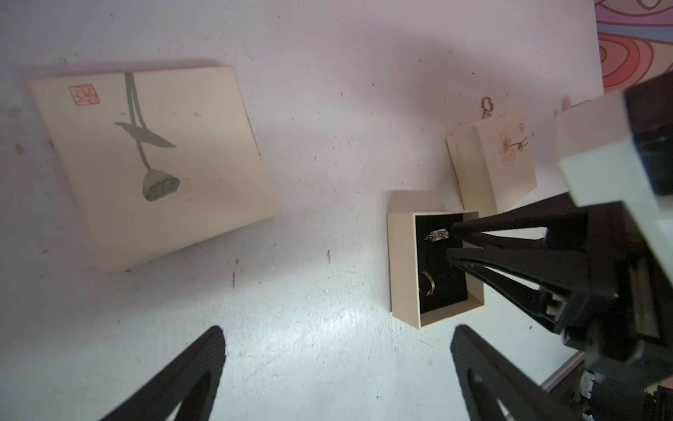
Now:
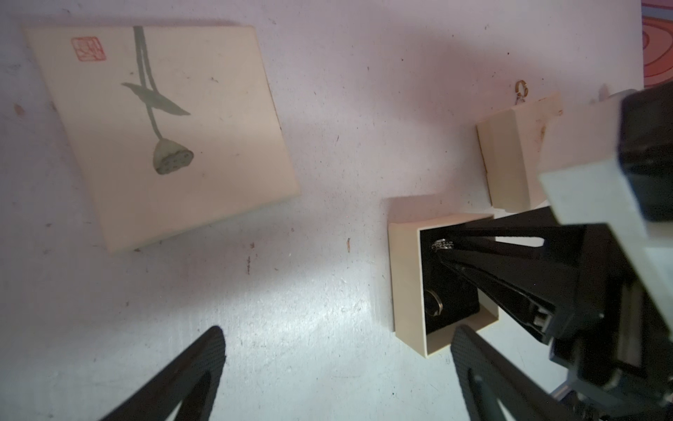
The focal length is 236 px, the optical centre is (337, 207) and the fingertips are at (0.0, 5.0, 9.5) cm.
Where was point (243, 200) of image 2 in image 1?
[227, 220]
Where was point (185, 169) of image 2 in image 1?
[172, 195]
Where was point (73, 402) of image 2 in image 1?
[67, 416]
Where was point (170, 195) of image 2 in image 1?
[158, 220]
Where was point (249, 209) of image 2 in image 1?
[232, 228]
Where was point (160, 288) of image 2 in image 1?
[150, 305]
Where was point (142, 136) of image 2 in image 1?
[132, 168]
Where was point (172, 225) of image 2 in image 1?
[160, 246]
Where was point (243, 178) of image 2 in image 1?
[226, 200]
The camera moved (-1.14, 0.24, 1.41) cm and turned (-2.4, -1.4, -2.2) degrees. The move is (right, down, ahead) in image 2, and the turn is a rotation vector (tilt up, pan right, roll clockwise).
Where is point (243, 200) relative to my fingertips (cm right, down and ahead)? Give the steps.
Match in image 1: (227, 220)
Lens distortion: small
With the camera's turn undone = (227, 220) rotated by (2.4, 1.4, 2.2) degrees = (234, 206)
Shift in x = 234 - 243 = -9 px, too small to triangulate
Estimated depth ≈ 12.0 cm
Right of the camera = (x - centre x) · depth / focal length = (243 - 337) · 12.0 / 236 = -4.8 cm
Down from the camera = (y - centre y) · depth / focal length = (200 - 207) · 12.0 / 236 = -0.4 cm
Offset = (right, down, depth) - fingertips = (-4.8, -0.4, 12.0) - (0.0, 5.0, 9.5) = (-4.8, -5.4, 2.5) cm
Between the fingers? no
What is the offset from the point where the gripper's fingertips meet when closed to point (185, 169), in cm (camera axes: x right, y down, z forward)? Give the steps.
Match in image 1: (172, 195)
Lens distortion: small, but non-square pixels can throw off triangulation
Estimated depth ≈ 10.9 cm
Right of the camera = (x - centre x) · depth / focal length = (185 - 337) · 10.9 / 236 = -7.0 cm
Down from the camera = (y - centre y) · depth / focal length = (169 - 207) · 10.9 / 236 = -1.8 cm
Offset = (right, down, depth) - fingertips = (-7.0, -1.8, 10.9) - (0.0, 5.0, 9.5) = (-7.0, -6.8, 1.4) cm
Between the fingers? no
